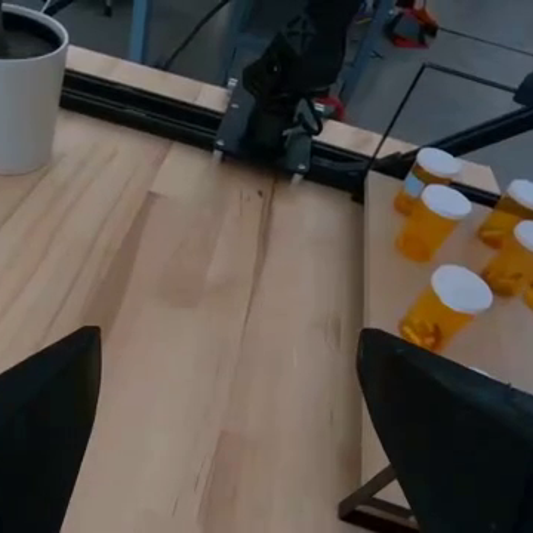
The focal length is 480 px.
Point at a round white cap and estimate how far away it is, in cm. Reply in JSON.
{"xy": [461, 287], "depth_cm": 37.0}
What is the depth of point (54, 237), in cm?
48.2
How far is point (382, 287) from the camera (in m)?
0.455
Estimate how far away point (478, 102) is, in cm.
330.3
